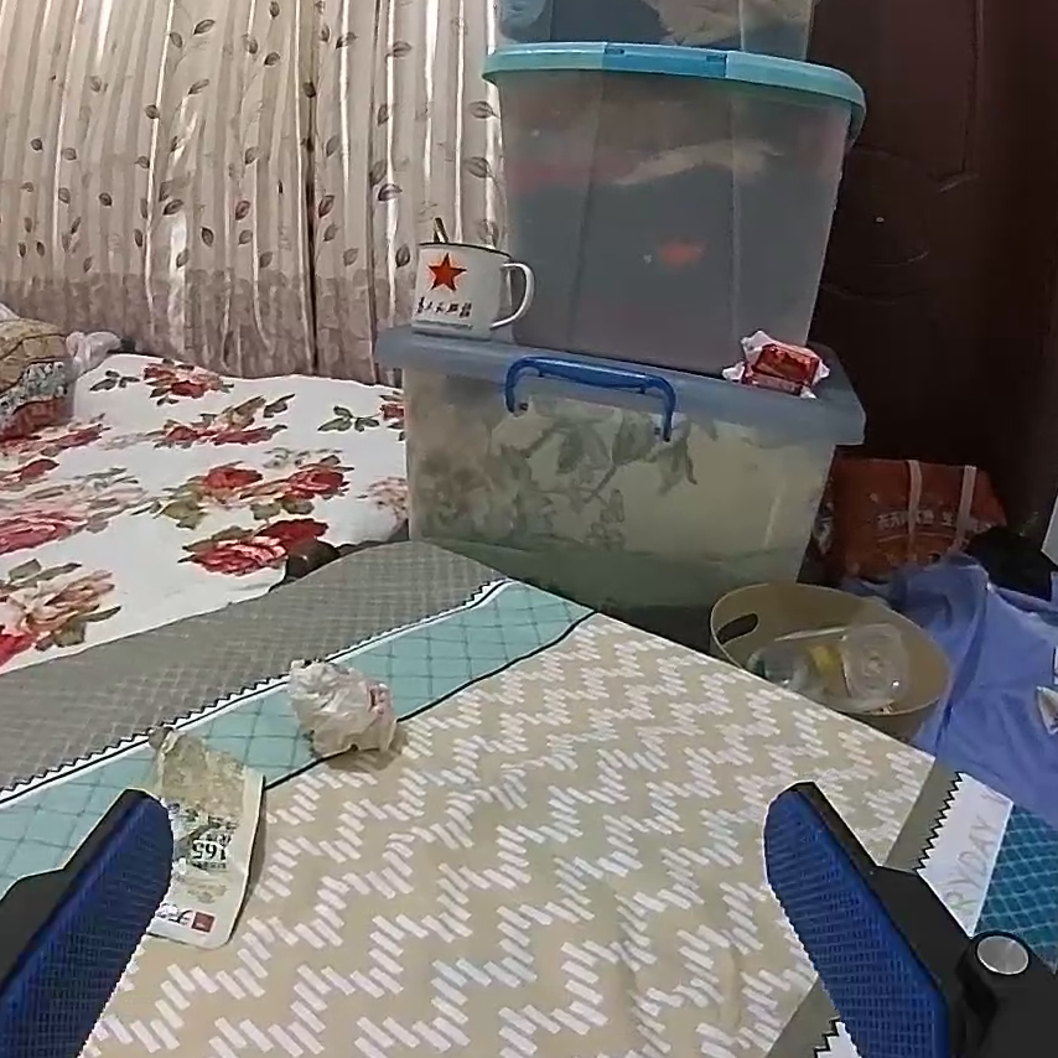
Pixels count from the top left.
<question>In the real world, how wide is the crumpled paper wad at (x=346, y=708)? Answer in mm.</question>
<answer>About 54 mm.</answer>
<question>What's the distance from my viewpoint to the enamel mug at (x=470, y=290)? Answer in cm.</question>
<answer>About 67.6 cm.</answer>
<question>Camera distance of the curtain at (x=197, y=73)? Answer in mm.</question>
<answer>About 1296 mm.</answer>
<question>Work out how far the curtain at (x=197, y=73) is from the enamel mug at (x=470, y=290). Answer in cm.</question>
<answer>About 121.1 cm.</answer>
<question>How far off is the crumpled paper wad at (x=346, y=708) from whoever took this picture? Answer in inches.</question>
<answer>About 15.2 in.</answer>
